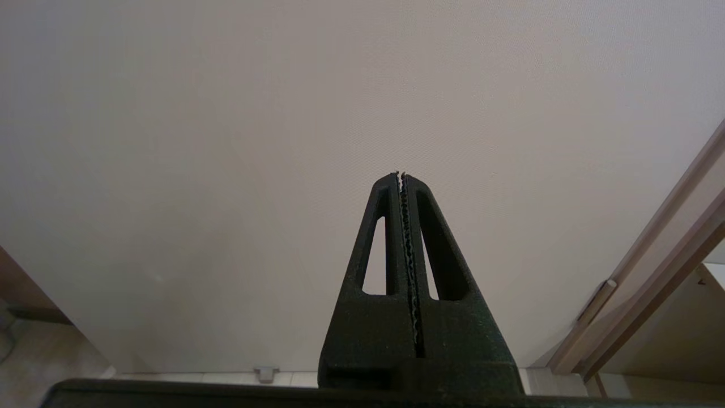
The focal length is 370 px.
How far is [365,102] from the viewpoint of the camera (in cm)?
32.8

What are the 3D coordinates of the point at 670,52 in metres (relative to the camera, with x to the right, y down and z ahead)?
(0.236, -0.118, 0.280)

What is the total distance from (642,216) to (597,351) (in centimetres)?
31.1

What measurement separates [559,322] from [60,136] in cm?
69.6

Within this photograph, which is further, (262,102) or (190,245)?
(190,245)

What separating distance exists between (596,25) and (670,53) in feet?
0.215

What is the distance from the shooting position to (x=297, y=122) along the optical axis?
347mm

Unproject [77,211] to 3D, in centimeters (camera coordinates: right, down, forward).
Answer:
(-36.5, 0.7, 46.2)

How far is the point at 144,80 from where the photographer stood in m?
0.328

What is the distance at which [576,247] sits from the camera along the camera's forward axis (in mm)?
436

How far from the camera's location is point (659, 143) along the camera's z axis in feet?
1.086

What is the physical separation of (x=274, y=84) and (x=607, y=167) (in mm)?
325

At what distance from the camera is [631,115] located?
31.6cm

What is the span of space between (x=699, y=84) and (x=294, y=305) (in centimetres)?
54.7

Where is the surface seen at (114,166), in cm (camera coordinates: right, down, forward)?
(-28.0, -4.4, 40.6)

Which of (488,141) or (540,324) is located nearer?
(488,141)

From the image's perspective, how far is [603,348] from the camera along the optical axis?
57.8 cm

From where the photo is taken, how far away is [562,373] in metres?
0.654

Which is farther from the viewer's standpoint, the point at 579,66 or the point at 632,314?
the point at 632,314

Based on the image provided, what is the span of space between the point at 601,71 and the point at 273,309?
0.530m

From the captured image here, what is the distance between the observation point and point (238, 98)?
334 mm
